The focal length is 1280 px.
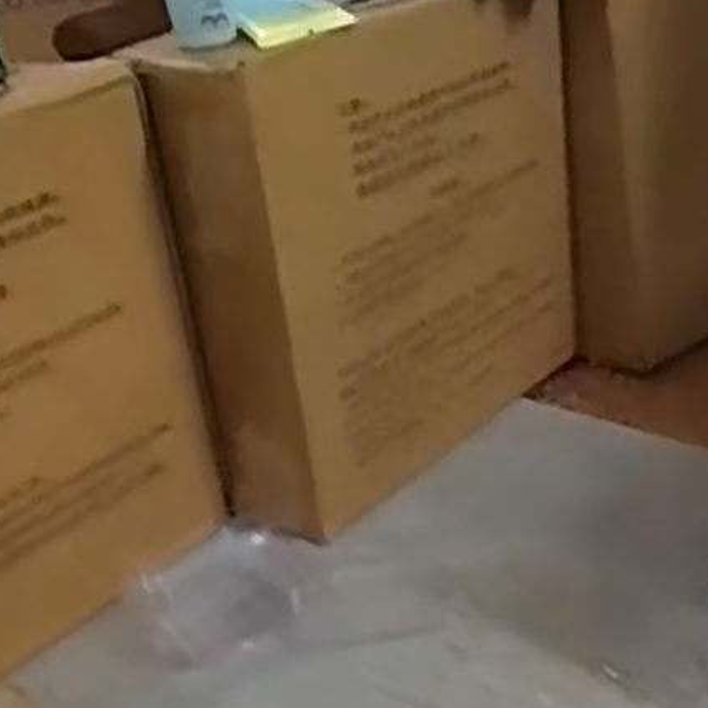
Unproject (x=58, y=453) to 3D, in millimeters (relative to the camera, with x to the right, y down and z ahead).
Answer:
(-154, 52, 664)

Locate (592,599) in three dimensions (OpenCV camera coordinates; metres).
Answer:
(0.120, 0.124, 0.651)

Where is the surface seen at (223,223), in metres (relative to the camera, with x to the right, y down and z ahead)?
(-0.069, -0.069, 0.669)

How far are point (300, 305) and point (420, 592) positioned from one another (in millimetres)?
162

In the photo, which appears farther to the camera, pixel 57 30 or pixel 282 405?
pixel 57 30

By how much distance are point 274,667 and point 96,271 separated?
0.221 metres

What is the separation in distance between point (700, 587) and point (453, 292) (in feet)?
0.779

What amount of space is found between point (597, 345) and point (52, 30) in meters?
0.430

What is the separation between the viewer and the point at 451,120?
74.7 cm

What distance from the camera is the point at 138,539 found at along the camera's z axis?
697 mm

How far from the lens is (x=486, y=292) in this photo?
0.818 m

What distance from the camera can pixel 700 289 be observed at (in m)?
0.900

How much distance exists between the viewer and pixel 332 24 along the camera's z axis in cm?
66.1

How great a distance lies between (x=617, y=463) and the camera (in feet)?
2.557

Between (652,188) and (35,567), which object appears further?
(652,188)

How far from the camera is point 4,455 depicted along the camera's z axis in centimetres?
64.0

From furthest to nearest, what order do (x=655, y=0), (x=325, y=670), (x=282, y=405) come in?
(x=655, y=0), (x=282, y=405), (x=325, y=670)

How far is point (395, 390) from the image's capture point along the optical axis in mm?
765

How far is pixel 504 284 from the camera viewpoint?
83.0 centimetres

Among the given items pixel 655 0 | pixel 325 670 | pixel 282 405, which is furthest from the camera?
pixel 655 0

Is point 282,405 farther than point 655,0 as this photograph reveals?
No

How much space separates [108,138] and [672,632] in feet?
1.213

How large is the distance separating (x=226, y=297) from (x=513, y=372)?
247 mm
